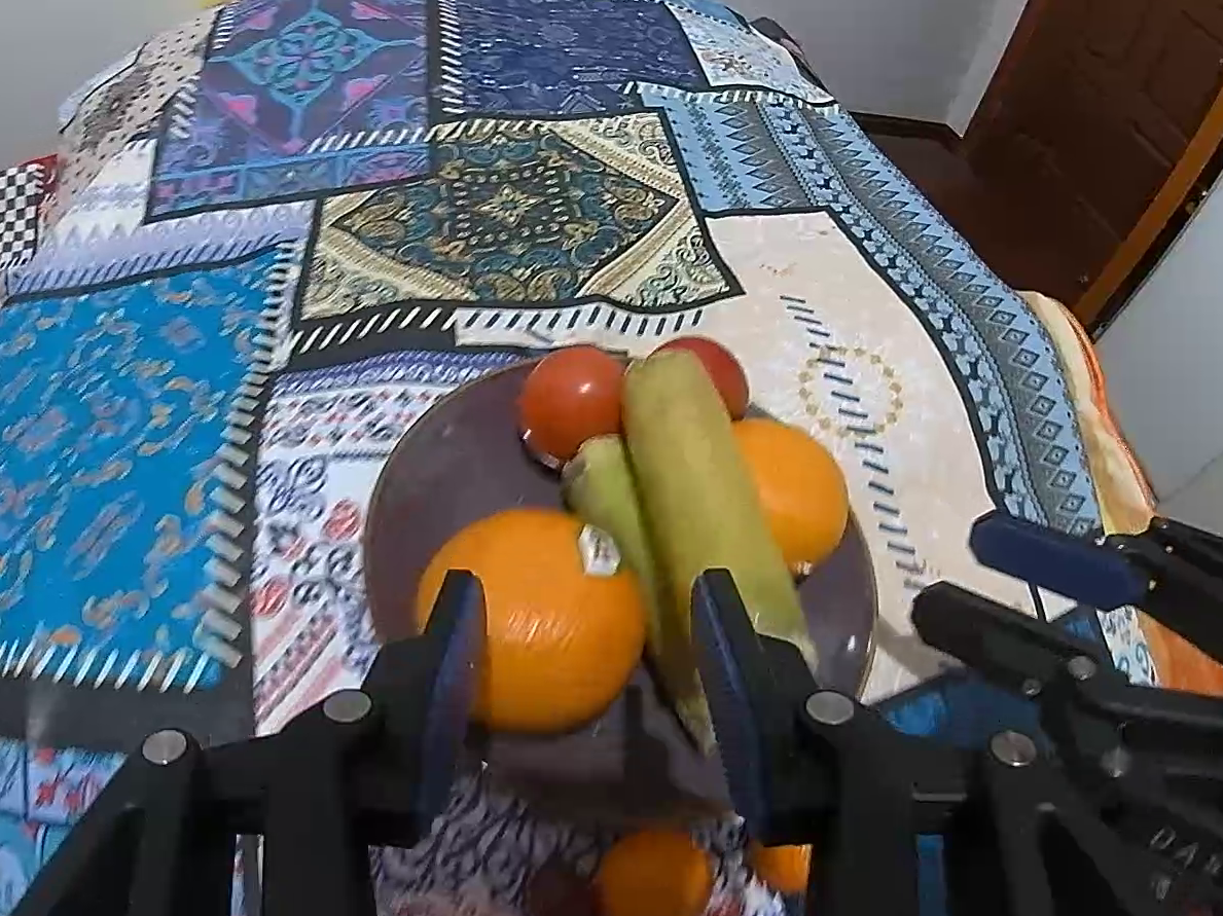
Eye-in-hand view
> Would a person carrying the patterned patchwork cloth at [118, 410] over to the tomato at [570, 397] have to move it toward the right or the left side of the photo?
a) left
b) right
b
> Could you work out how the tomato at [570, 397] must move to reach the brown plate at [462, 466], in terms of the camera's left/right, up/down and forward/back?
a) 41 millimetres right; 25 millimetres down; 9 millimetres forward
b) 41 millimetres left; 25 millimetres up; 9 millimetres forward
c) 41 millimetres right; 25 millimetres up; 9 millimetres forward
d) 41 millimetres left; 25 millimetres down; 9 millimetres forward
d
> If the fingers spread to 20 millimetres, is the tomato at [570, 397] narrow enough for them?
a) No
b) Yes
a
